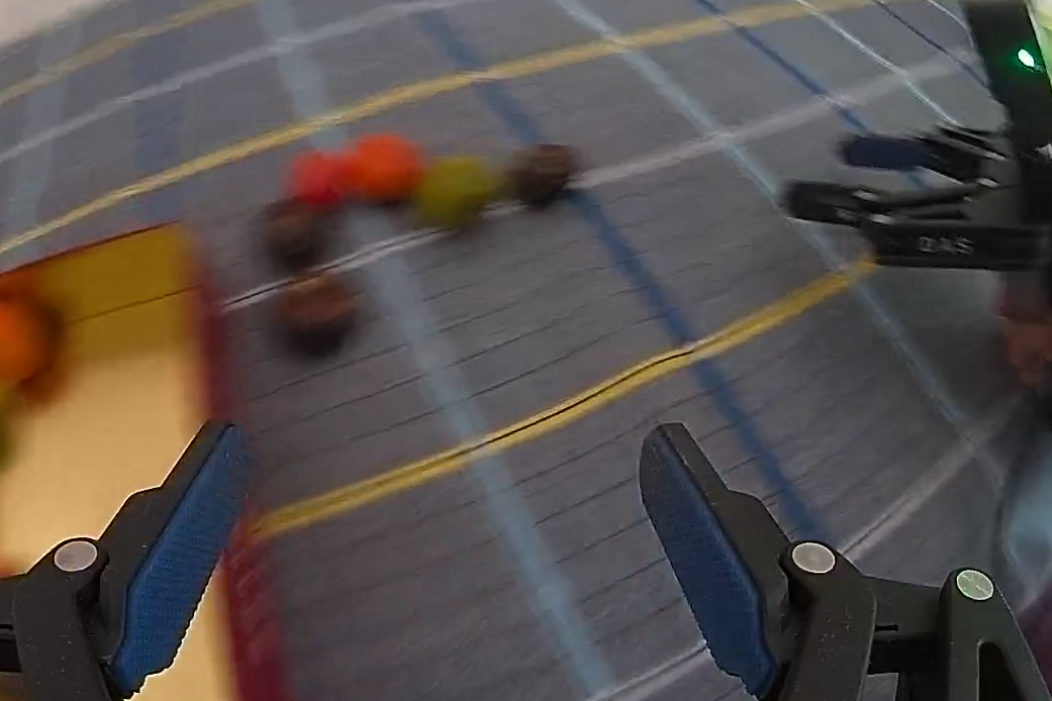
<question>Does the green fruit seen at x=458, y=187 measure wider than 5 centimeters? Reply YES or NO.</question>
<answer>NO</answer>
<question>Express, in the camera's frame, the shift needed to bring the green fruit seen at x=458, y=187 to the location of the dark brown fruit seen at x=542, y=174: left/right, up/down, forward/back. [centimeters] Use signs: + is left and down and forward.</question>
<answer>(-4.0, -0.8, 1.2)</answer>
